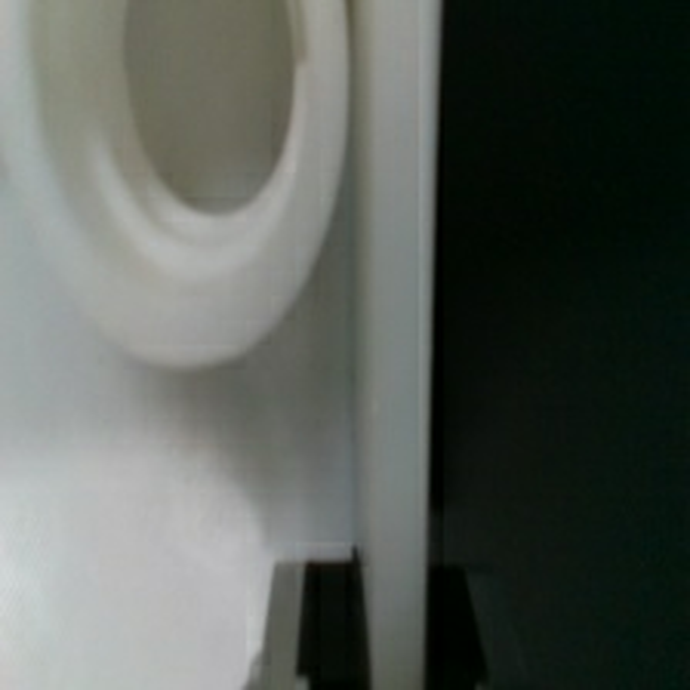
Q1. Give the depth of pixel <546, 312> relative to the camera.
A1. about 12.2 centimetres

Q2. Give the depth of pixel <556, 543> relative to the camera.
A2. about 13.4 centimetres

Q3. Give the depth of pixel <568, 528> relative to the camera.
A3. about 13.4 centimetres

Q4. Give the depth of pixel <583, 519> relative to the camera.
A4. about 13.4 centimetres

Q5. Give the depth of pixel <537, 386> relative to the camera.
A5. about 12.6 centimetres

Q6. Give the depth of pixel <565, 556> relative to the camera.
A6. about 13.5 centimetres

